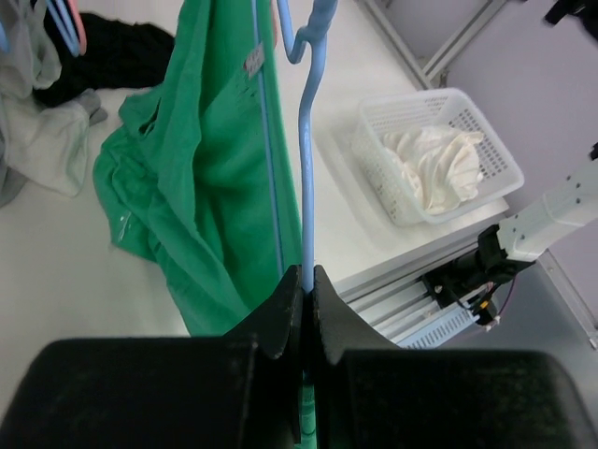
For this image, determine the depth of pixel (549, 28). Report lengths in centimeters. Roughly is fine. 73 centimeters
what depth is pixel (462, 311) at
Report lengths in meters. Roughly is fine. 0.67 meters
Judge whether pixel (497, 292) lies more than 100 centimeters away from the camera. no
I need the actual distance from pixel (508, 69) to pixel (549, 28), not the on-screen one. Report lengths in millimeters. 103 millimeters
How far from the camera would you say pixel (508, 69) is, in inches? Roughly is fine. 32 inches
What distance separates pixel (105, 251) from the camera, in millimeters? 480 millimeters
